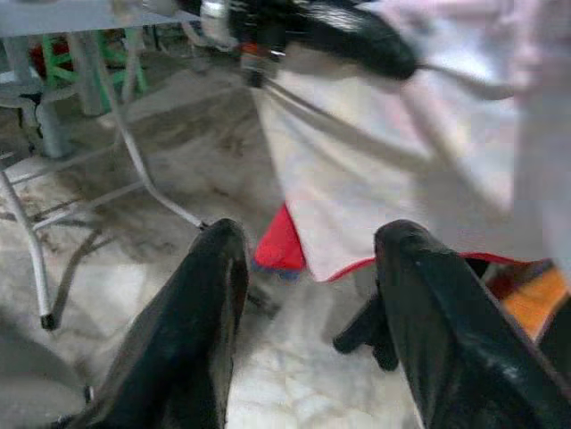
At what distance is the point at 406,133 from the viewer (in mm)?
245

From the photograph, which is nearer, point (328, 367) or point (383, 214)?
point (383, 214)

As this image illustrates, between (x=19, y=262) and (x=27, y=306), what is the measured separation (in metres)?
0.15

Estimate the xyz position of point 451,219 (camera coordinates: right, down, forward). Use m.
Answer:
(0.138, 0.006, 0.292)

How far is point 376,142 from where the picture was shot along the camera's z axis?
25.9 centimetres

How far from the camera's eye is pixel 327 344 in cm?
89.8

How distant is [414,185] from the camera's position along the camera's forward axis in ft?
0.93

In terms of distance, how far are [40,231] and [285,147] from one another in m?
1.01

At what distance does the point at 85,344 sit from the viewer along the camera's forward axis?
828mm

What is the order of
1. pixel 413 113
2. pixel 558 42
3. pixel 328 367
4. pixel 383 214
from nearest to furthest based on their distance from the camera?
pixel 558 42, pixel 413 113, pixel 383 214, pixel 328 367

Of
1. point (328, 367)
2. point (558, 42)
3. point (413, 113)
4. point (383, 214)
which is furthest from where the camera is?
point (328, 367)

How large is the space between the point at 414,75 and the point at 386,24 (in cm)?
3.8

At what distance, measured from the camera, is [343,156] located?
0.28 m

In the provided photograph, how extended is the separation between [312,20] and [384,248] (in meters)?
0.16

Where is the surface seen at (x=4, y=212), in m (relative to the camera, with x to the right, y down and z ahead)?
(-0.834, 0.001, 1.058)

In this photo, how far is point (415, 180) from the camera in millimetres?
281

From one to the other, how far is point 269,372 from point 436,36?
0.80 meters

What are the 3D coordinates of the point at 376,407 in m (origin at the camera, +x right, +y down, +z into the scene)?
(0.214, 0.452, 0.820)

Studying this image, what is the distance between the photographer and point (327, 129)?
26.7cm

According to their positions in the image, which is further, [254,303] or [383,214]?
[254,303]

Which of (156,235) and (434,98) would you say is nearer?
(434,98)

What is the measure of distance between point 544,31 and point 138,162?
1049 mm

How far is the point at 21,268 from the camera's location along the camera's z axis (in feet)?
3.08
